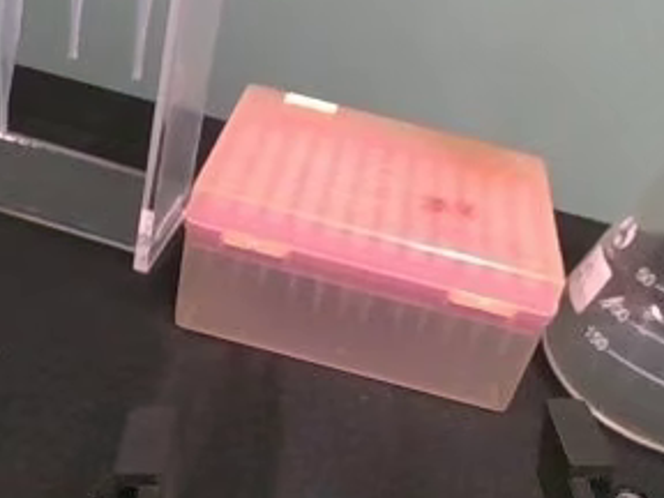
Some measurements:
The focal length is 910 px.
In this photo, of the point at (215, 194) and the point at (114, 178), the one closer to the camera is the point at (215, 194).
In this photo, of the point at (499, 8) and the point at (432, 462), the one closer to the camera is the point at (432, 462).
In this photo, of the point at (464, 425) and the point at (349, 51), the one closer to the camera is the point at (464, 425).
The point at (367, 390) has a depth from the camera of 29.6 centimetres.
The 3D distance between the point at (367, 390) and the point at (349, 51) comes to 46.6 centimetres.
